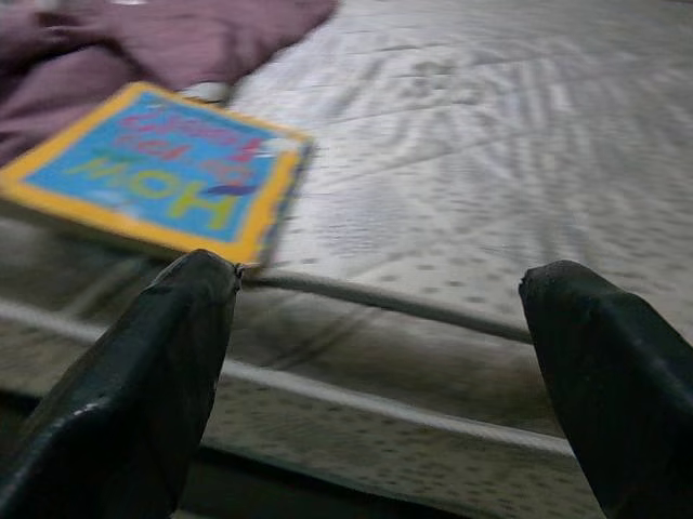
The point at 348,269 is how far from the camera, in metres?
approximately 0.293 metres
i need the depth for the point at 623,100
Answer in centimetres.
approximately 58.8 centimetres
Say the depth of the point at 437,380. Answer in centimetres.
approximately 27.1 centimetres
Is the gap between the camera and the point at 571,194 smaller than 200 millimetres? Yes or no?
no
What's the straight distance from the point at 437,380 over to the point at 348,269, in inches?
approximately 3.5 inches
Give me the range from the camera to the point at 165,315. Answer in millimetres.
approximately 69 millimetres
